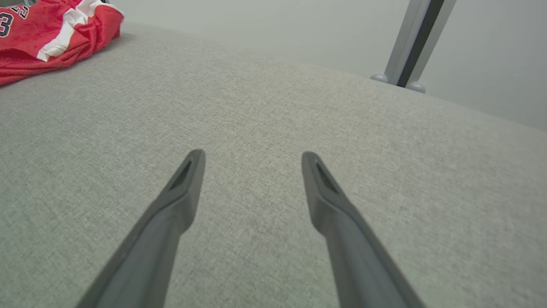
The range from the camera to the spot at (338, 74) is thirty-two centimetres.
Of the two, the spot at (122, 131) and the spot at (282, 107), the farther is the spot at (282, 107).
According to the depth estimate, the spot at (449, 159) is nineteen centimetres from the camera.
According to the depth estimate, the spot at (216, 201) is fifteen centimetres from the camera.
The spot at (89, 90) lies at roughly twenty-four centimetres from the camera.
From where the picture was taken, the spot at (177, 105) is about twenty-two centimetres away.
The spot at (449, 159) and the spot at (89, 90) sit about thirty-four centimetres from each other.
